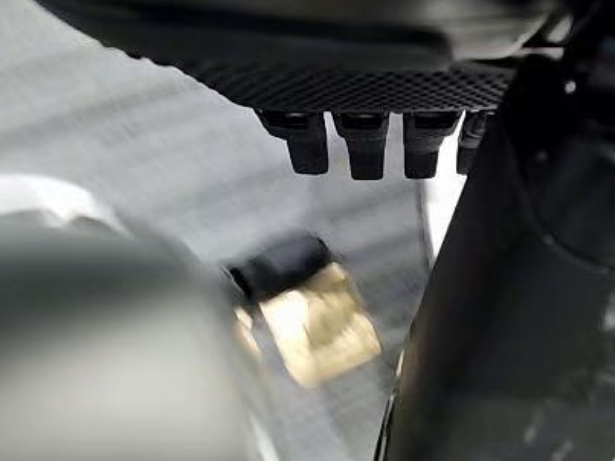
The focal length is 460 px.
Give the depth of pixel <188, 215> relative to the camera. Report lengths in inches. The camera is 26.1 inches from pixel <188, 215>.
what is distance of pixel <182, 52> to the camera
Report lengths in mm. Roughly 72 millimeters.
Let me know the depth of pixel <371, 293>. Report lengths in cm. Depth: 64.9 centimeters.
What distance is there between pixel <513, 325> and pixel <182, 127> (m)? Straight line: 0.670 meters.
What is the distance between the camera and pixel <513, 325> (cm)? I'd estimate 5.7 centimeters.
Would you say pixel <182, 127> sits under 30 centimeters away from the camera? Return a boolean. False
